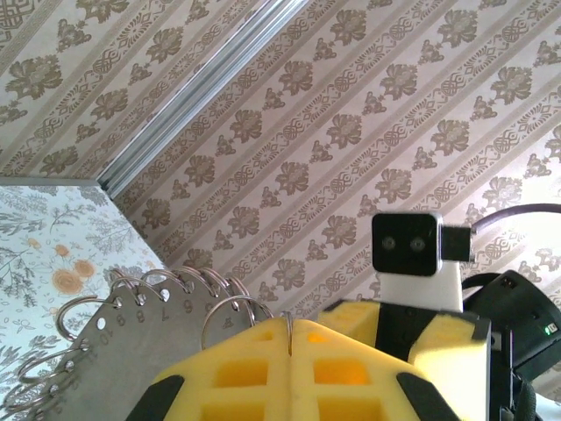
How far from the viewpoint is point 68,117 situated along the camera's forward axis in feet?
1.699

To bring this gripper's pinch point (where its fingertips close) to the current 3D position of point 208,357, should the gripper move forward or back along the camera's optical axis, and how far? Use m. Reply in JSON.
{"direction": "back", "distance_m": 0.023}

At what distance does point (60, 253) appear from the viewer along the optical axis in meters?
0.473

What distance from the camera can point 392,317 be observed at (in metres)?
0.209

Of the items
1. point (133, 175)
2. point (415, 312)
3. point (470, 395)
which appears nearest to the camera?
point (470, 395)

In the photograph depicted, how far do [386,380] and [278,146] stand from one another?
2.107 feet

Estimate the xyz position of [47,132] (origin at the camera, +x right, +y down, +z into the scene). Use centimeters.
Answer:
(-35.7, -11.8, 51.2)

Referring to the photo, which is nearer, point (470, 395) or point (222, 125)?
point (470, 395)

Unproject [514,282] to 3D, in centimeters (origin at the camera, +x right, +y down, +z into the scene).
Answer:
(17.3, 5.4, 25.2)

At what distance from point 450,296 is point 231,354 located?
174 millimetres

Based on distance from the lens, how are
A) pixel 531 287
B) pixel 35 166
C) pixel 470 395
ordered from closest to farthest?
1. pixel 470 395
2. pixel 531 287
3. pixel 35 166

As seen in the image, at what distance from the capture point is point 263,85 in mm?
679

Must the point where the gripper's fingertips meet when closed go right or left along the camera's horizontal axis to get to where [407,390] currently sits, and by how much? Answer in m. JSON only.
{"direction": "right", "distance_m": 0.019}

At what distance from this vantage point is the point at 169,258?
73.7cm

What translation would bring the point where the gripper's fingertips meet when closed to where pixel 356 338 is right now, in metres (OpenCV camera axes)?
(0.033, 0.027, 0.071)

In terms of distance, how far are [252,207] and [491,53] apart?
0.525 meters

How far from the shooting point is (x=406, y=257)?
0.709 feet

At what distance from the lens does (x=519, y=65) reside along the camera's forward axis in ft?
1.982

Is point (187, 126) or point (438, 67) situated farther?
point (187, 126)

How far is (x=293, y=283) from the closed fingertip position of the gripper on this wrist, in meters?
0.612

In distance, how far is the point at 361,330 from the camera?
6.77 inches

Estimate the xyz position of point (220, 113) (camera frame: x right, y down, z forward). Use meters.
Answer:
(-0.129, -0.199, 0.697)

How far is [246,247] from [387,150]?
0.339m

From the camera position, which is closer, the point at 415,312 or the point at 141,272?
the point at 415,312

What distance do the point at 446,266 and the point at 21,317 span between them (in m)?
0.424

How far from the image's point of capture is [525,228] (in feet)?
2.033

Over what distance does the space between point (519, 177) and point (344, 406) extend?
70.3 cm
